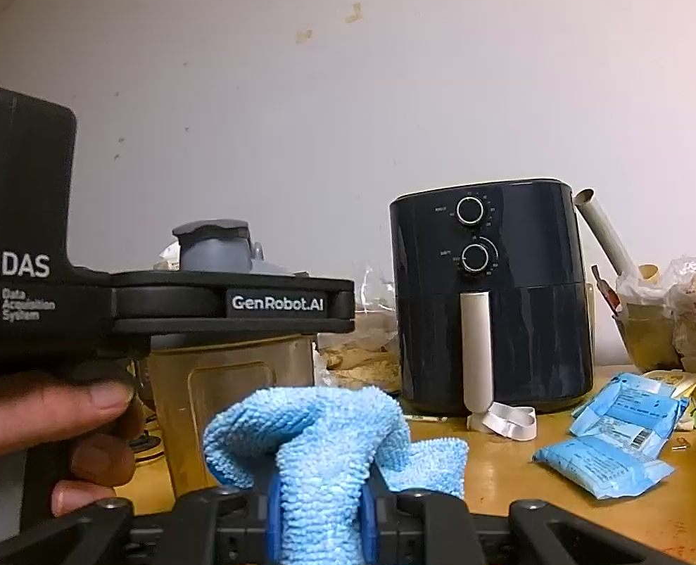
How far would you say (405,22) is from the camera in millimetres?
1096

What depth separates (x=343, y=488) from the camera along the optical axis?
0.106m

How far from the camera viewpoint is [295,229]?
47.96 inches

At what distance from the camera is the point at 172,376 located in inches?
8.95

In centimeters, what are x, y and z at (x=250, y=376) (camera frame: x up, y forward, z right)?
(-4.2, 23.0, -4.4)

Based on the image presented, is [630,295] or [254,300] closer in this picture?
[254,300]

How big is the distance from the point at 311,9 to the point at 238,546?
1326 millimetres

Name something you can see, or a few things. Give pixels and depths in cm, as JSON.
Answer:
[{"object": "light blue cloth", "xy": [319, 450], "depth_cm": 11.2}, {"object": "translucent container", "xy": [191, 421], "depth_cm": 22.6}, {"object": "dark air fryer", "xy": [495, 293], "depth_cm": 60.2}]

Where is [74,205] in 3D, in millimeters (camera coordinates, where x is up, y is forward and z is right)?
(269, 1523, -877)

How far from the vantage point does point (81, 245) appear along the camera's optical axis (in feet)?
4.971

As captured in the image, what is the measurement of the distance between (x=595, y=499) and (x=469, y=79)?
0.933 m

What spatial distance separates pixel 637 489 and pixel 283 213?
102.6cm

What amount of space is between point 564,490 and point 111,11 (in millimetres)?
1811

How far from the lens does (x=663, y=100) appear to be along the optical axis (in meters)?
0.892

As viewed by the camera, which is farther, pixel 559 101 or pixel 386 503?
pixel 559 101

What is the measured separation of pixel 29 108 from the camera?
121 millimetres

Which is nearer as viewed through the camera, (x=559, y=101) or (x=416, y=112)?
(x=559, y=101)

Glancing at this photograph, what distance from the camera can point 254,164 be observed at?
125.7 cm
